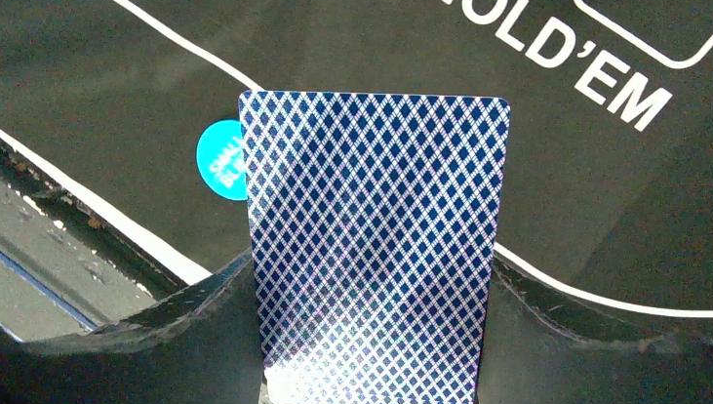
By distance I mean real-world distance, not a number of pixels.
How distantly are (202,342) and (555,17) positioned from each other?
213 millimetres

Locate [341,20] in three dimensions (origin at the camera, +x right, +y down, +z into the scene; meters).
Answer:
(-0.008, -0.098, 0.227)

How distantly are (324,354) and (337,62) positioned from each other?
16.6cm

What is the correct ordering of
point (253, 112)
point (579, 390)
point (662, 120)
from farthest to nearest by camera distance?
point (662, 120)
point (253, 112)
point (579, 390)

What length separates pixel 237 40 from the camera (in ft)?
0.799

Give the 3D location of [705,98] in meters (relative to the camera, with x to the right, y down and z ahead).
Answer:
(0.172, -0.051, 0.198)

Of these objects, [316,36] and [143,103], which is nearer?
[316,36]

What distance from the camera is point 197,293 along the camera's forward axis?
9.6 centimetres

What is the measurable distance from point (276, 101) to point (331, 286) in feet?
0.163

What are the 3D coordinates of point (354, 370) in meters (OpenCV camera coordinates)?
(-0.001, 0.048, 0.121)

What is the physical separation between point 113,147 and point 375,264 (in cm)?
24.9

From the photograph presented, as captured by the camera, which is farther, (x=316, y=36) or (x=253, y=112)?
(x=316, y=36)

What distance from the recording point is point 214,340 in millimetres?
89

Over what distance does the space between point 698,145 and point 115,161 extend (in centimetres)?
34.7

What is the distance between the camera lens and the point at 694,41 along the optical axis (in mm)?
193

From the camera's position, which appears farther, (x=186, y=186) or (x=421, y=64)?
(x=186, y=186)

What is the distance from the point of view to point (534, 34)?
0.681 ft

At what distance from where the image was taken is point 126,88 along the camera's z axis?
10.60 inches

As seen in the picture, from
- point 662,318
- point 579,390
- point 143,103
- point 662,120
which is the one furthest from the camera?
point 143,103

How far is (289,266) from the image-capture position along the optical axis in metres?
0.113

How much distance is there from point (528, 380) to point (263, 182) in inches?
2.90

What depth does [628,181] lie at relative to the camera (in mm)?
218

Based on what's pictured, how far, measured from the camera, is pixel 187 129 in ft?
0.880
